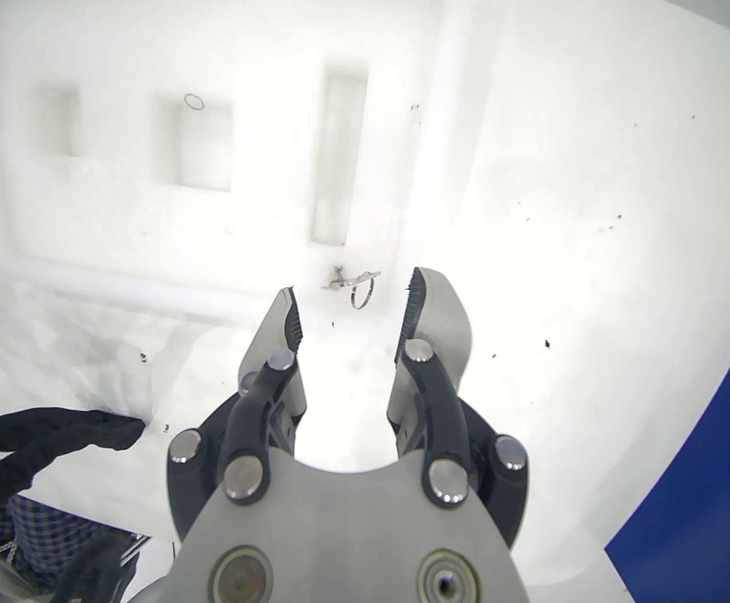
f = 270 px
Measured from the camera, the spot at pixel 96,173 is 165 millimeters away.
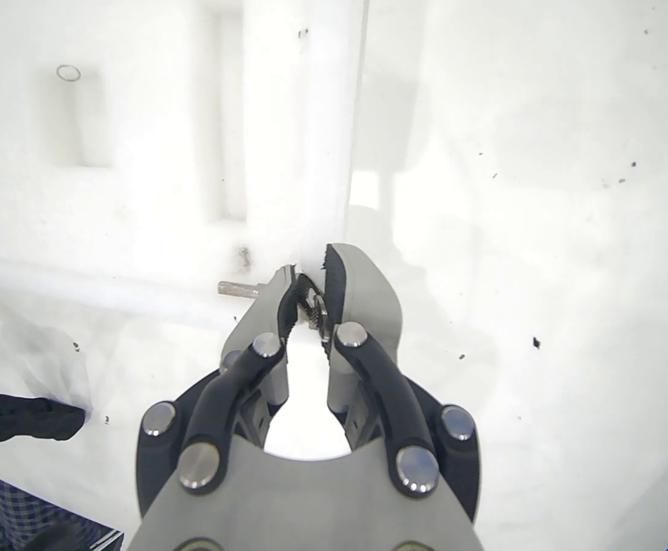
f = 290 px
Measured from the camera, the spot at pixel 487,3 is 120 millimeters away.
